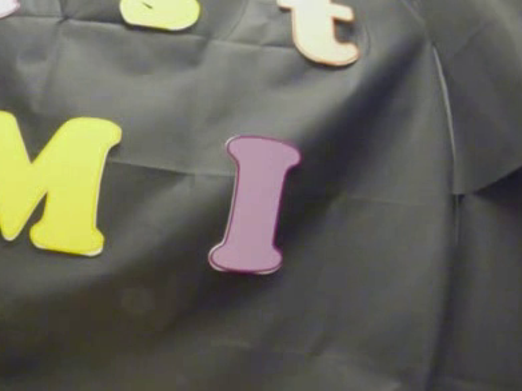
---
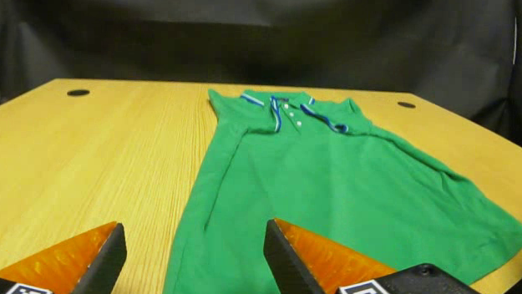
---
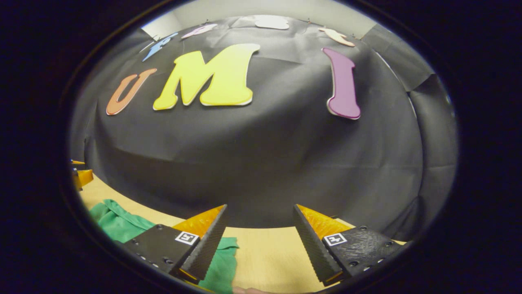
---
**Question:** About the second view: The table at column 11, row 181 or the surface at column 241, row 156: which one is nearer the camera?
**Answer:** the table at column 11, row 181

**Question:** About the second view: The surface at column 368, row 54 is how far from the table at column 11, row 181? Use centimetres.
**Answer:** 80.9 centimeters

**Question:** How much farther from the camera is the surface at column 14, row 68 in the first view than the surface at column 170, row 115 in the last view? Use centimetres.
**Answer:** 51.8 centimeters

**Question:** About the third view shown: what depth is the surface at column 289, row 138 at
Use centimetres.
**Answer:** 31.1 centimeters

